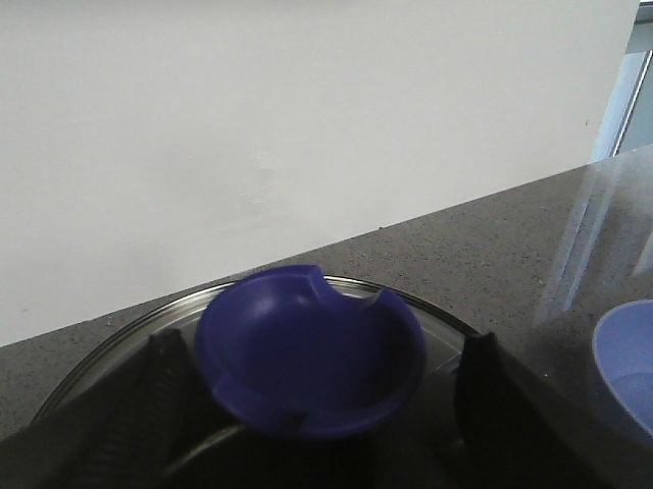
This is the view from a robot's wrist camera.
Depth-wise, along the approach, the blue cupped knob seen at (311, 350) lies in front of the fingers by 2.1 cm.
